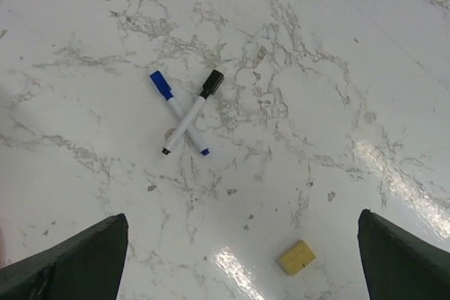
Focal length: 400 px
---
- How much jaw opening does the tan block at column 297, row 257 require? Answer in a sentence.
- Edge to edge, the tan block at column 297, row 257 spans 1.0 in.
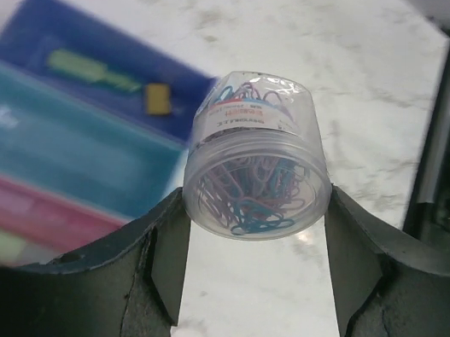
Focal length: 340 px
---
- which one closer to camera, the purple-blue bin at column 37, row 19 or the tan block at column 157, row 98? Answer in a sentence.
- Checking the purple-blue bin at column 37, row 19 against the tan block at column 157, row 98, the one with less depth is the purple-blue bin.
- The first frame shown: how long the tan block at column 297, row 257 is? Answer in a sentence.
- At full length, the tan block at column 297, row 257 measures close to 1.5 in.
